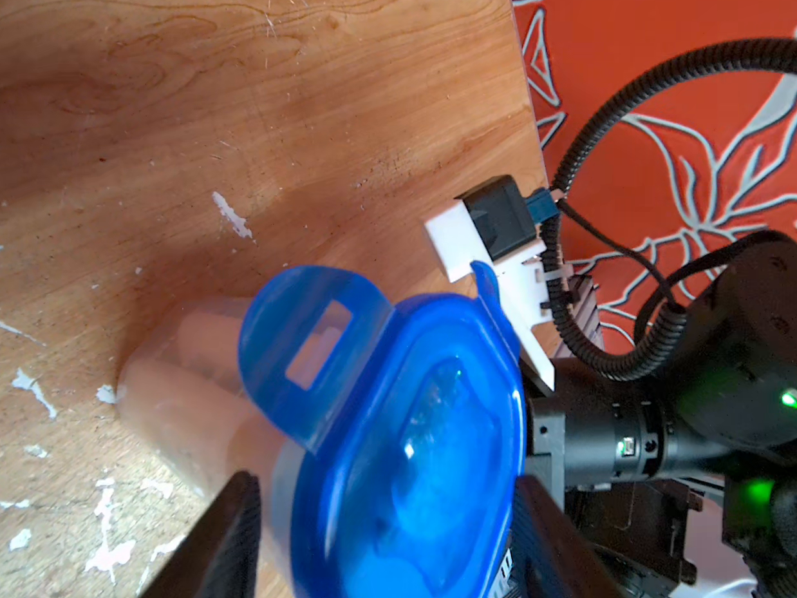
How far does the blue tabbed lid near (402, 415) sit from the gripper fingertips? about 0.7 inches
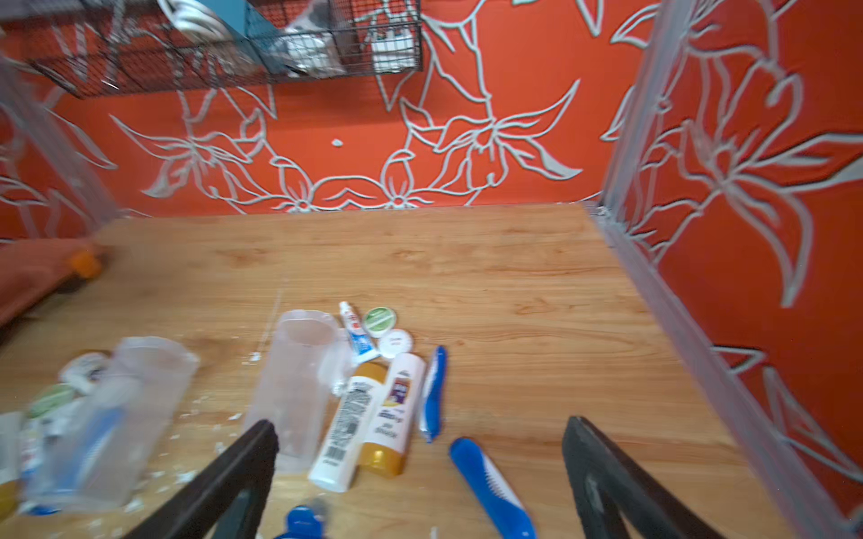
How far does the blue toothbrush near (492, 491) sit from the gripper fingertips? about 9.3 inches
